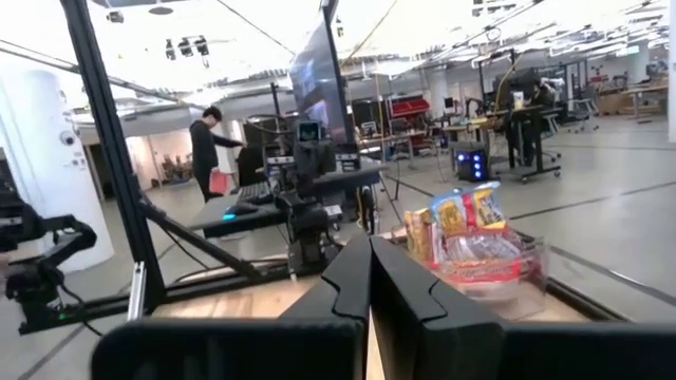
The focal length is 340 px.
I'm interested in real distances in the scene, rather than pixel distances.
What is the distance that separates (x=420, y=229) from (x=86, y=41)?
2.490ft

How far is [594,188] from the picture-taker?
3.97m

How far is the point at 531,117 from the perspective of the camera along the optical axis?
4.85m

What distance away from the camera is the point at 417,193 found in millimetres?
4976

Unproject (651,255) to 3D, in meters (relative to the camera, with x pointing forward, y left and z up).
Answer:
(2.328, -2.136, -0.435)

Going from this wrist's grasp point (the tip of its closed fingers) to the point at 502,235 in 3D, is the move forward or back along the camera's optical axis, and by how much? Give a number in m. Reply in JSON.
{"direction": "forward", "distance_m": 0.399}

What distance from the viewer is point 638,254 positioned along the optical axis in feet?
7.78

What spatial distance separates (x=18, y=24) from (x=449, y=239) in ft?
15.08

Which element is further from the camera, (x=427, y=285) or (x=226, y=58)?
(x=226, y=58)

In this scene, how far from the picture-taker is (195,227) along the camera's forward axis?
1.22m

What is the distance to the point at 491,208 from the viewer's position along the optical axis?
1.840 feet

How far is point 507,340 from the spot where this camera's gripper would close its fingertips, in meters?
0.07

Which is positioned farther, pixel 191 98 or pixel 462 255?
pixel 191 98

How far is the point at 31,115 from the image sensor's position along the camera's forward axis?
3.38 meters

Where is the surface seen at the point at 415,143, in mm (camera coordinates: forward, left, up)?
(5952, -1334, 855)

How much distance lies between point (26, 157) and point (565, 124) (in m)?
8.08

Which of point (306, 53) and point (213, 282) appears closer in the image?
point (213, 282)

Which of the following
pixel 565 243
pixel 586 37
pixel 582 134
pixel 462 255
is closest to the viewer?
pixel 462 255

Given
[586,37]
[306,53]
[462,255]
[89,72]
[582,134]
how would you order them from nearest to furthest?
[462,255], [89,72], [306,53], [586,37], [582,134]

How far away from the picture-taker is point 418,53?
554.4 cm

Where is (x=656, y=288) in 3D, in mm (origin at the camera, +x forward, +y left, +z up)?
(1962, -1829, -555)

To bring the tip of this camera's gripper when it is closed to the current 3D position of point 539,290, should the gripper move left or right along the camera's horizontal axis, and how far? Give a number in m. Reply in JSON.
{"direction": "right", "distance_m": 0.299}

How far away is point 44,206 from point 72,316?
11.790 ft

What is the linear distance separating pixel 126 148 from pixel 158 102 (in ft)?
16.09

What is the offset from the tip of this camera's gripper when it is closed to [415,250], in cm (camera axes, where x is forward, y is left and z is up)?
(56.9, -14.2, -9.7)

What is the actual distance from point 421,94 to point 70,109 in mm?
4802

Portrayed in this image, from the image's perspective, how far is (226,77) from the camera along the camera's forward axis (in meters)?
5.00
